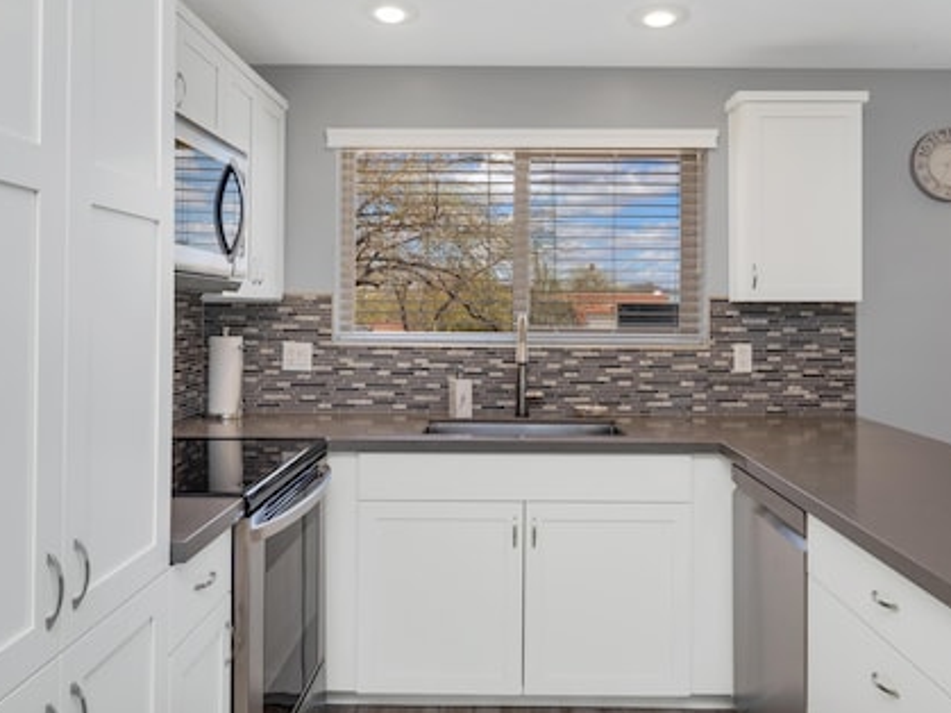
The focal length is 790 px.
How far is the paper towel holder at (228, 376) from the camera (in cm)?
303.3
